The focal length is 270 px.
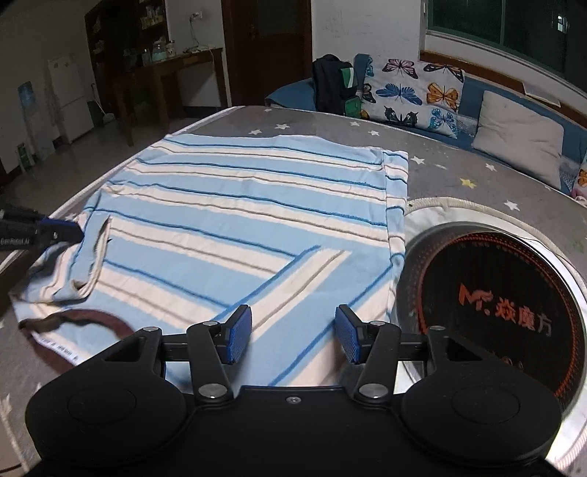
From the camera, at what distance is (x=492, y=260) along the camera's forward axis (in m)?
0.228

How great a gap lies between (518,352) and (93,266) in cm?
40.6

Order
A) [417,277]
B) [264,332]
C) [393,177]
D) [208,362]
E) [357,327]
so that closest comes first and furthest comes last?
[208,362]
[357,327]
[264,332]
[417,277]
[393,177]

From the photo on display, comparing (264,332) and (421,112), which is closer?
(264,332)

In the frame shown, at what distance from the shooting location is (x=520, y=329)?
170 mm

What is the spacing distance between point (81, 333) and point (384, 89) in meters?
1.715

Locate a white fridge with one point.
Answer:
(72, 97)

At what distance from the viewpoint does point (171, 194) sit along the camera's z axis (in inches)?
12.24

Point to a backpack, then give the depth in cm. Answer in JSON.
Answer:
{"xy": [332, 84], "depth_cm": 116.5}

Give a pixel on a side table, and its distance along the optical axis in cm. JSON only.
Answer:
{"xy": [176, 70], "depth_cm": 173.0}

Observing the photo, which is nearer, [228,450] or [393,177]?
[228,450]

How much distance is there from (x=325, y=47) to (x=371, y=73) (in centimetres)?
54.6

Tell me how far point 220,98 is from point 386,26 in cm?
170.1

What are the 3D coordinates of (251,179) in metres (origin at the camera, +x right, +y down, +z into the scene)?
(-0.053, -0.078, 0.322)

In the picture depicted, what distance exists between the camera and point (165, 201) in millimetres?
301

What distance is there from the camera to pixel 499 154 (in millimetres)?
1141

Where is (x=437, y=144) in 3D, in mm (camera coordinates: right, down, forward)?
(256, -181, 422)

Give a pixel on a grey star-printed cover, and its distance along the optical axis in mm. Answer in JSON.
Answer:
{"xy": [458, 173], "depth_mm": 347}

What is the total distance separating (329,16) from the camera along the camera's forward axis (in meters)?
1.467

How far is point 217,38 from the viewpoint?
1.937m

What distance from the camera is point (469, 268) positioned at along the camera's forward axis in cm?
22.3
